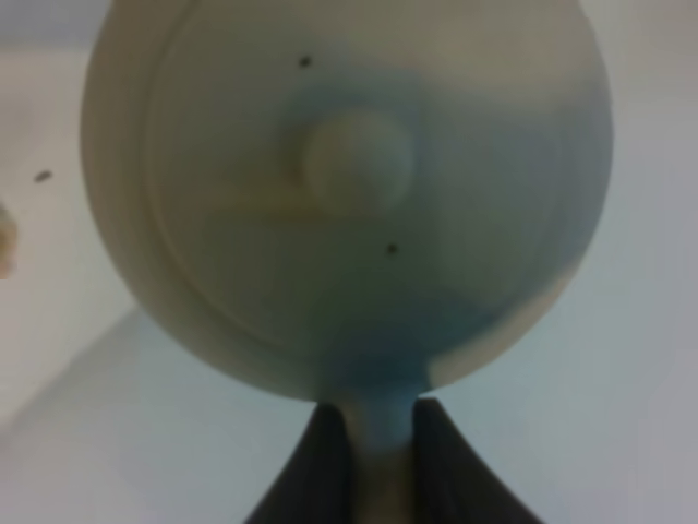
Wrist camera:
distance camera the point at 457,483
Approx. 87 millimetres
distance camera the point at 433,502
Approx. 89 millimetres
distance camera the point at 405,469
Approx. 109 millimetres
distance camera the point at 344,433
Approx. 103 millimetres
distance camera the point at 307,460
Approx. 94 millimetres
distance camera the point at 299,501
Approx. 84 millimetres
